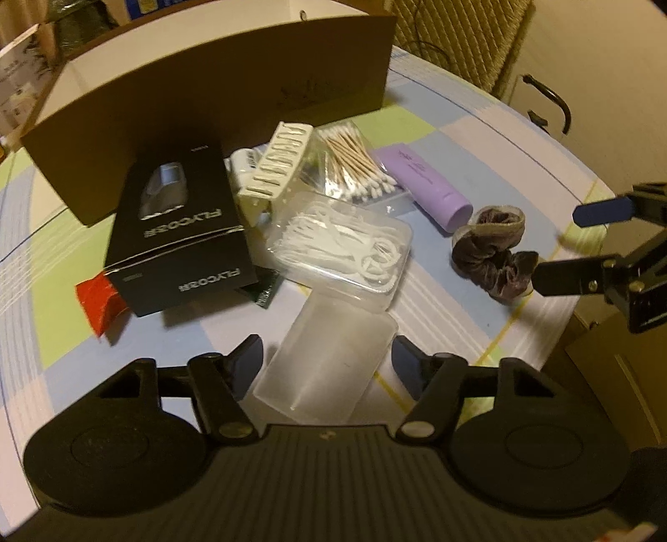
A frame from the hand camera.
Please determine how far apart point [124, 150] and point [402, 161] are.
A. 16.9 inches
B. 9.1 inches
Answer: B. 9.1 inches
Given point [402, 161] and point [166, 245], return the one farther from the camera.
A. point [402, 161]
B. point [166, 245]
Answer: A. point [402, 161]
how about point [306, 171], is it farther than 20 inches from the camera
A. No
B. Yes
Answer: A. No
